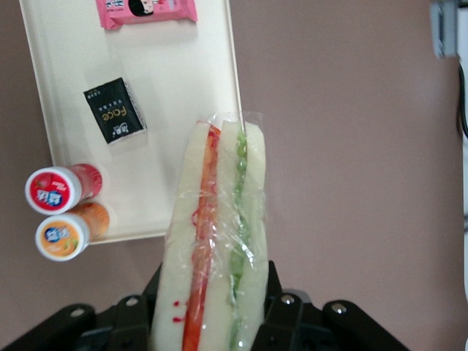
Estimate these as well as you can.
the black packet at (119, 120) broader than 4 centimetres
[A] Yes
[B] No
-> A
What's the camera depth reading for the tray at (176, 65)?
[A] 64 centimetres
[B] 38 centimetres
-> B
Say the depth of the black packet at (119, 120).
[A] 26 centimetres
[B] 36 centimetres
-> B
